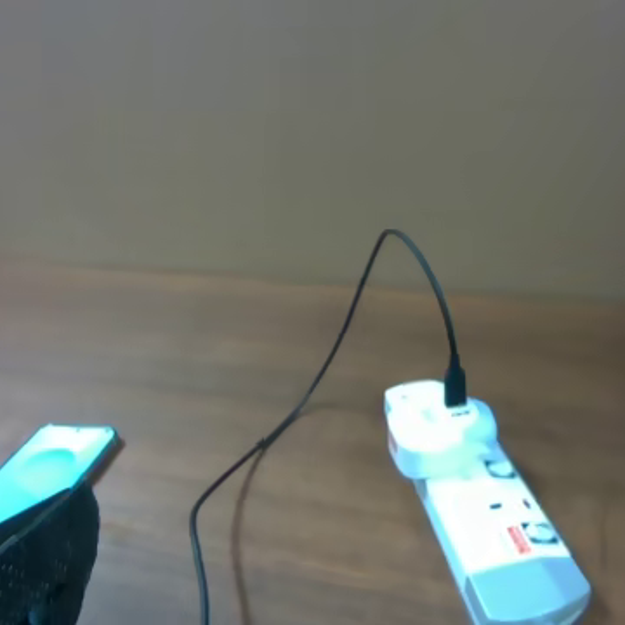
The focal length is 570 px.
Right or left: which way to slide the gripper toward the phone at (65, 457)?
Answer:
left
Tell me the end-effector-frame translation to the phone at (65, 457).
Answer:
227 mm left, 199 mm down and 258 mm forward
